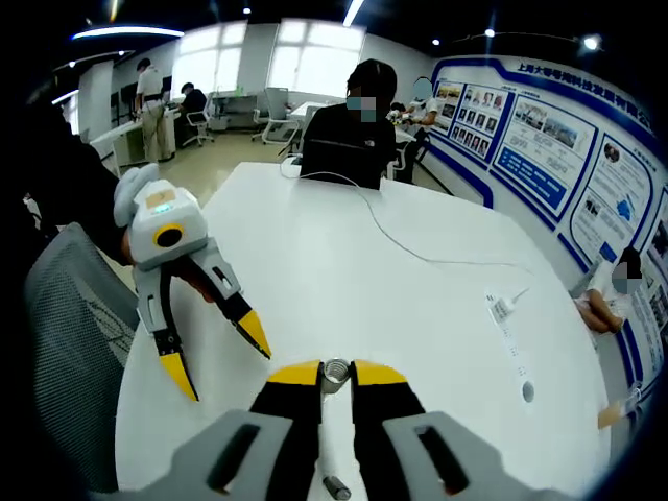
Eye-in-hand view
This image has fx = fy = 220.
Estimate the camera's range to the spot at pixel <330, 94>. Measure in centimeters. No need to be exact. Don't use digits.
three hundred forty centimetres
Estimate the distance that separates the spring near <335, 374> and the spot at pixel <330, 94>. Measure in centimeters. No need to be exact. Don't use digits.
four hundred sixty-one centimetres
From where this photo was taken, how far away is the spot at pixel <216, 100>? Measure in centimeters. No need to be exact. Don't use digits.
two hundred eighty-nine centimetres
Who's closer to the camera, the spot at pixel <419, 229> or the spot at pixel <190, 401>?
the spot at pixel <190, 401>
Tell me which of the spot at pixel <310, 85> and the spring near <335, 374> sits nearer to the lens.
the spring near <335, 374>
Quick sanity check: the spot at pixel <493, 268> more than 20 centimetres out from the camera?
yep
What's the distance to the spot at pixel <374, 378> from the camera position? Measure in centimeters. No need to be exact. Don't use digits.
eight centimetres
